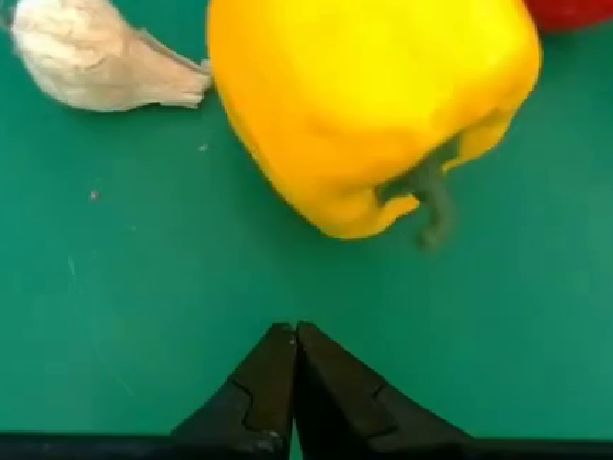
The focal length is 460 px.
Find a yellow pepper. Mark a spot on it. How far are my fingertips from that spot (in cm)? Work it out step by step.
Where the fingertips would meet: pixel (295, 339), depth: about 11.0 cm
Yellow pepper: pixel (377, 98), depth: about 9.7 cm
Forward = object depth - fingertip depth = 9.7 - 11.0 = -1.3 cm
Right of the fingertips: about 1.6 cm
Down from the fingertips: about -5.3 cm
Straight-line distance = sqrt(forward^2 + right^2 + down^2) = sqrt((-1.3)^2 + 1.6^2 + (-5.3)^2) = 5.7 cm
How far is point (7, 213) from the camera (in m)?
0.162
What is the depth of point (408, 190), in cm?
12.4
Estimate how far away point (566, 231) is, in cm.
16.2
